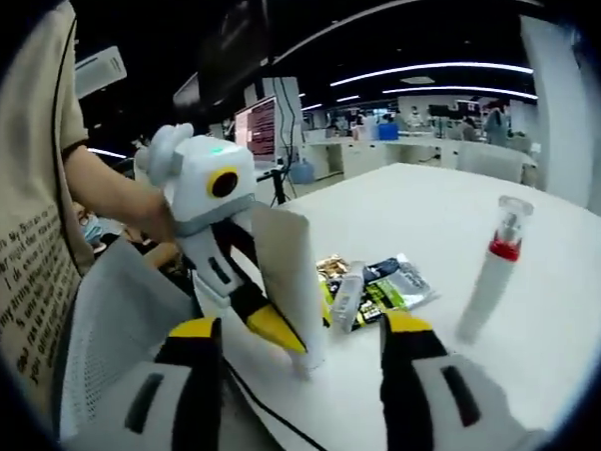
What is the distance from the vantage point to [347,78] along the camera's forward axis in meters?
4.301

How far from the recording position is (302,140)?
12.934ft

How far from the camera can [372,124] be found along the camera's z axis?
270.3 centimetres

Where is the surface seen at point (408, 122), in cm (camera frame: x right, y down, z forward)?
(267.5, -253.7, 423.4)

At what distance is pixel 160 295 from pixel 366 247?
0.385 m

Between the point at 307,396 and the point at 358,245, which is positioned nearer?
the point at 307,396

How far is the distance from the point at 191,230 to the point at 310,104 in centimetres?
618.0

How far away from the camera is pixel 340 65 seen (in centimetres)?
405.6

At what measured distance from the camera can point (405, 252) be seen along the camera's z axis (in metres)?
0.357

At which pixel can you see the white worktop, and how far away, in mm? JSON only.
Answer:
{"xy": [432, 220], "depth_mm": 443}

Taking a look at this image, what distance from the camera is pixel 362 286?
0.274 meters

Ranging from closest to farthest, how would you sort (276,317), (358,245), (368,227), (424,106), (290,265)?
(290,265) < (276,317) < (358,245) < (368,227) < (424,106)

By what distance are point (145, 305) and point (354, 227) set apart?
451 mm

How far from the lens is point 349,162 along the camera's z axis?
306.2 centimetres

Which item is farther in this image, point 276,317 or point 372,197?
point 372,197

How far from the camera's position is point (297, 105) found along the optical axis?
461.7cm

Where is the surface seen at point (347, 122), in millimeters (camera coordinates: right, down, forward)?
(1230, -2667, 4888)

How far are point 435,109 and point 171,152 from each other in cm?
545.1
